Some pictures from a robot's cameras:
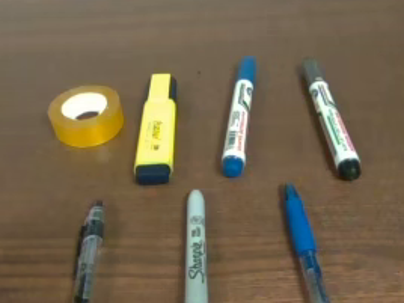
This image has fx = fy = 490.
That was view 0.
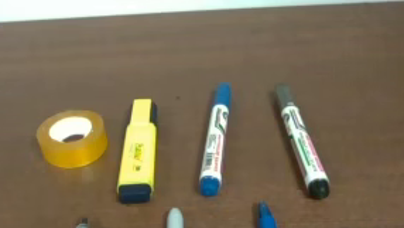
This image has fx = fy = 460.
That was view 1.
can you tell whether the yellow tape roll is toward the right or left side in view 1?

left

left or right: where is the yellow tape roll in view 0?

left

